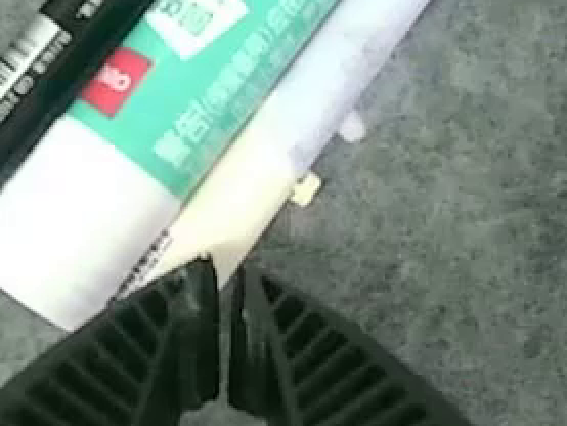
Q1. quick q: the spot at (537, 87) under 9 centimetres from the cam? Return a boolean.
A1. False

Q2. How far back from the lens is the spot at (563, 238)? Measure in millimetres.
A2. 147 millimetres.

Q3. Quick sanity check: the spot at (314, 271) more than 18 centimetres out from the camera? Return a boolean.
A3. False

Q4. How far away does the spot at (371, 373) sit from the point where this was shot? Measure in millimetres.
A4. 109 millimetres.

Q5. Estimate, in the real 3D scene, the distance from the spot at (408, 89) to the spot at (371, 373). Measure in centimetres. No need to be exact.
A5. 5 centimetres.

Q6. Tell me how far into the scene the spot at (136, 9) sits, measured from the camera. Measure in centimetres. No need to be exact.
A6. 13 centimetres.

